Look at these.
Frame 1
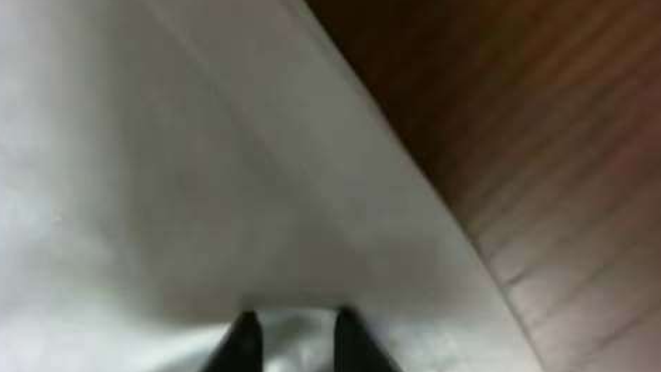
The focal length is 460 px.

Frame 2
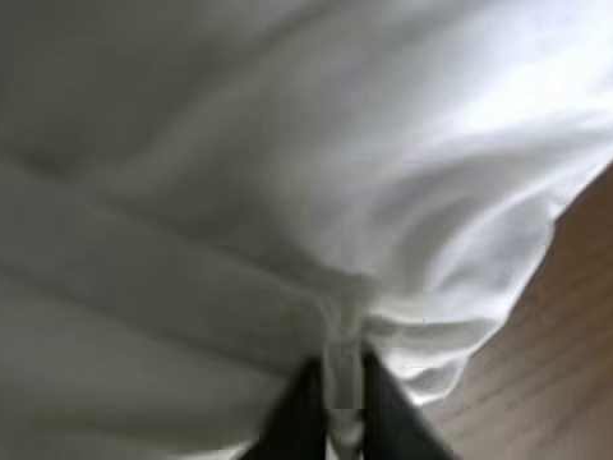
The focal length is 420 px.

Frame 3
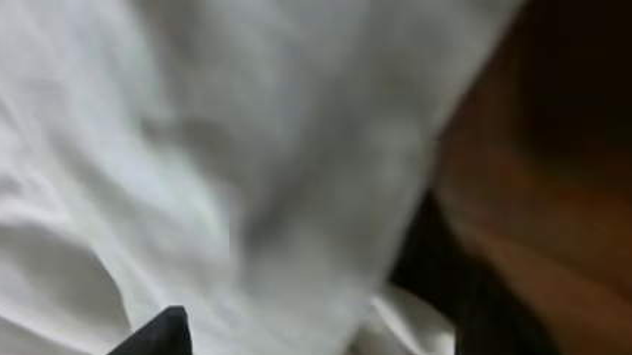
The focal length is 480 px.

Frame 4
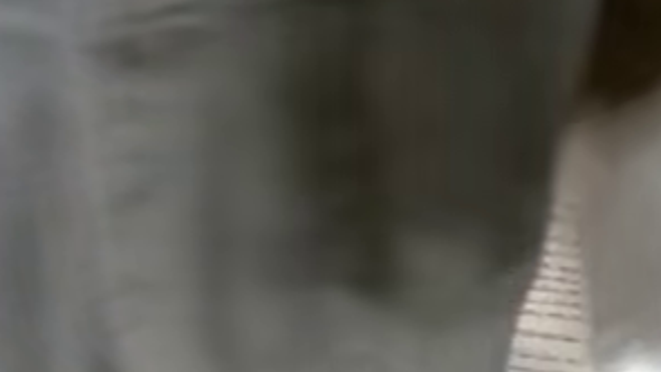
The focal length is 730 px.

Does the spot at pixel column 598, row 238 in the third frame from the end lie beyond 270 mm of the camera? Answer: No.
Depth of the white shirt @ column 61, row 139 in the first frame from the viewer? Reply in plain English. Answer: The range from the camera to the white shirt @ column 61, row 139 in the first frame is 90 mm.
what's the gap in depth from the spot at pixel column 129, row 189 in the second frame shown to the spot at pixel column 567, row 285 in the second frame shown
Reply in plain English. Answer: How much farther the spot at pixel column 567, row 285 in the second frame shown is than the spot at pixel column 129, row 189 in the second frame shown from the camera: 26 mm.
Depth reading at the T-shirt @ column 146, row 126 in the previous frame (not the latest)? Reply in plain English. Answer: From the lens, the T-shirt @ column 146, row 126 in the previous frame (not the latest) is about 136 mm away.
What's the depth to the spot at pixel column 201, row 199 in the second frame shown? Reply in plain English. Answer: The spot at pixel column 201, row 199 in the second frame shown lies at roughly 92 mm from the camera.
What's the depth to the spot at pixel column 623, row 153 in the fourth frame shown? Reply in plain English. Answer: The estimated depth of the spot at pixel column 623, row 153 in the fourth frame shown from the camera is 145 mm.
